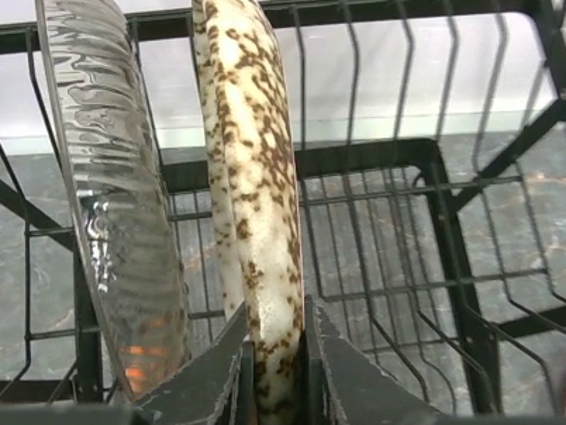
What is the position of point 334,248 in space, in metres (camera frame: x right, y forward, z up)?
(0.043, 0.463, -0.030)

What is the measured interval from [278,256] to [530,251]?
1.411 ft

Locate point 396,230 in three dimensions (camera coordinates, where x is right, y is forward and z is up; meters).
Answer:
(0.098, 0.475, -0.015)

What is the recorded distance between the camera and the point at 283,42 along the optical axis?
0.42 m

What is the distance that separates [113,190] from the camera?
13.3 cm

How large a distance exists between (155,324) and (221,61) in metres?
0.07

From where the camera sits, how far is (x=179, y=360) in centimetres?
15.1

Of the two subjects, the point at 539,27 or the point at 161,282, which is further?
the point at 539,27

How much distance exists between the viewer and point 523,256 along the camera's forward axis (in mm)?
474

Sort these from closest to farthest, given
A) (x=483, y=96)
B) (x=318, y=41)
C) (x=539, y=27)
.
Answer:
(x=539, y=27) → (x=318, y=41) → (x=483, y=96)

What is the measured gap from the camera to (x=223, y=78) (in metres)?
0.12

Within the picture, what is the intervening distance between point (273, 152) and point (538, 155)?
1.521 ft

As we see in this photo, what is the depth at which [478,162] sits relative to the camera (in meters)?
0.50

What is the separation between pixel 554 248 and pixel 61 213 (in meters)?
0.43

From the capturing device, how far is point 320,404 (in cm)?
8.4

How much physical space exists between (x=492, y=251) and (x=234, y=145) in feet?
1.36

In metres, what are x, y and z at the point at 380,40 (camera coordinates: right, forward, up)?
(0.074, 0.423, 0.130)

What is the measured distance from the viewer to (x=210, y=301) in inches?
17.65

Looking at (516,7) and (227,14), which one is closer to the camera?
(227,14)

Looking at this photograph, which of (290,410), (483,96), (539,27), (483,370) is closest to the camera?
(290,410)

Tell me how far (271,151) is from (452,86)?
42.0 cm

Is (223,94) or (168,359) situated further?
(168,359)

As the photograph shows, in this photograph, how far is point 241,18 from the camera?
0.414 feet
